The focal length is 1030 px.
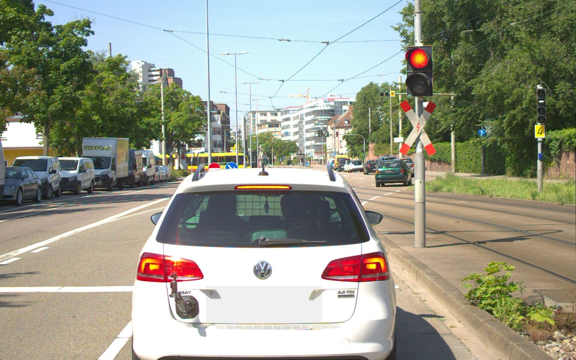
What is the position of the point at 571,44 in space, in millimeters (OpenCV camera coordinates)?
(14469, -6631, 52220)

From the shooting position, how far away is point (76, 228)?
23.0 m

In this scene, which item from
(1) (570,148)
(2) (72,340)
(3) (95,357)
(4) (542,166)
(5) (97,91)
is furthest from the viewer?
(5) (97,91)

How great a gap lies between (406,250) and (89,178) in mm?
38457

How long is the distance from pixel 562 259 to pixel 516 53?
44.8 meters

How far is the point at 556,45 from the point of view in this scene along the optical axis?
177 feet

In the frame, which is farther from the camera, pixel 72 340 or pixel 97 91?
pixel 97 91

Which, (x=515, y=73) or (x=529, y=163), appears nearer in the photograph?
(x=515, y=73)

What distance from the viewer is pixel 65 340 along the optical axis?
8707 millimetres

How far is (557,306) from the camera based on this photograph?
31.5 ft

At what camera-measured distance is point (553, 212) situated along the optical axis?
24.9m

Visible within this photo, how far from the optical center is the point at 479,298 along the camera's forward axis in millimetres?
9510

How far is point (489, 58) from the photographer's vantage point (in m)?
64.5

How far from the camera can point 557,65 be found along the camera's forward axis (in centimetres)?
5293

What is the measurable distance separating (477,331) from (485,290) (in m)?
0.63

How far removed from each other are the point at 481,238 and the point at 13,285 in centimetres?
840

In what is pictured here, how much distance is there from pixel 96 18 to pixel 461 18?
67.2 ft

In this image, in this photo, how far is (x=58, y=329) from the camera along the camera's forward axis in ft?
30.5

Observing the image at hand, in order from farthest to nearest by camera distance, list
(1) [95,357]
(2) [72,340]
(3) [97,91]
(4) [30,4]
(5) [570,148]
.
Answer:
(3) [97,91], (5) [570,148], (4) [30,4], (2) [72,340], (1) [95,357]

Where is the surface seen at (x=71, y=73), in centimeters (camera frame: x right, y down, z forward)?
(-1202, -568, 5748)

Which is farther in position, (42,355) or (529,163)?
(529,163)

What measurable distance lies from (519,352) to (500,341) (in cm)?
62

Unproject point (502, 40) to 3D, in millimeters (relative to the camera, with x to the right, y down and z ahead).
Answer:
(12224, -7605, 58158)
